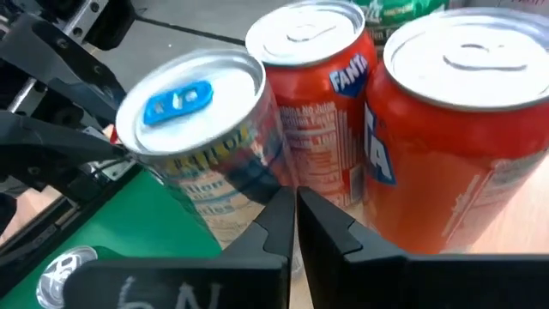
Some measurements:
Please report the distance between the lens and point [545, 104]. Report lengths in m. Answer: 0.077 m
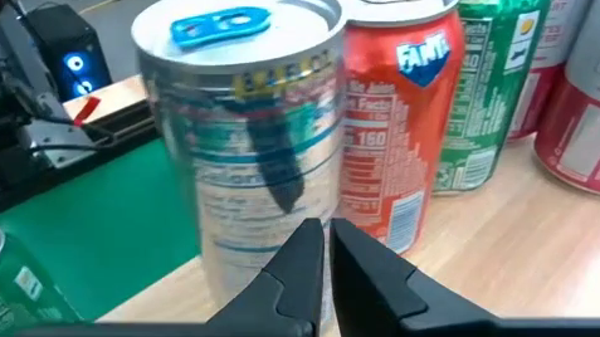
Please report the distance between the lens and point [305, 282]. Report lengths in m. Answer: 0.070 m
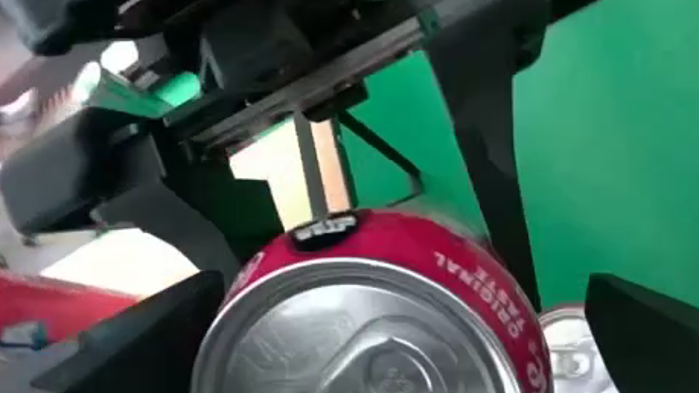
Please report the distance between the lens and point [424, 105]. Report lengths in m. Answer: 0.484 m
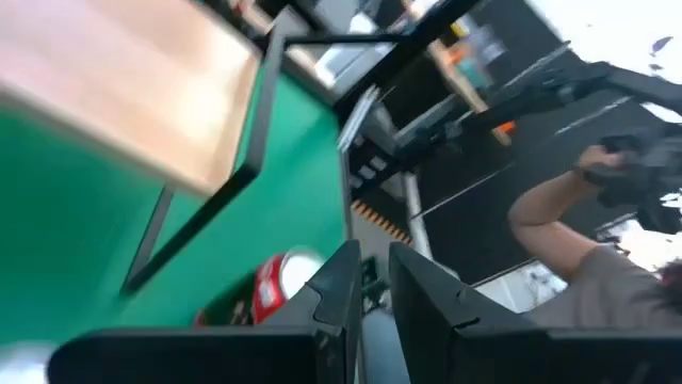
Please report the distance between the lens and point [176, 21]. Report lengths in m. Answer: 0.265 m
